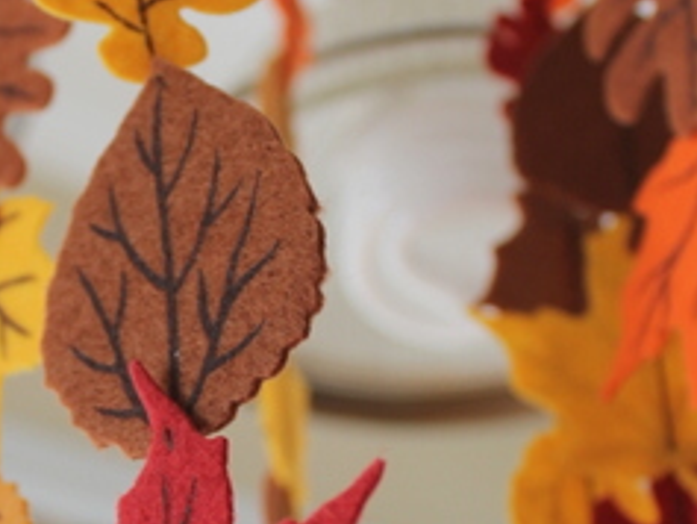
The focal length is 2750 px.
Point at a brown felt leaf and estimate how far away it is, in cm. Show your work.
Pixel: (183, 263)
Opposite edges: (124, 448), (236, 101)
Apparent span = √((236 − 124)² + (448 − 101)²) = 365 px
Real span ≈ 6.0 cm
Depth = focal length × real span ÷ apparent span = 2750 × 6.0 ÷ 365 = 45.2 cm
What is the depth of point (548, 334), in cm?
64.7
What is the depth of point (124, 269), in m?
0.458
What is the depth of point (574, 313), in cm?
65.8
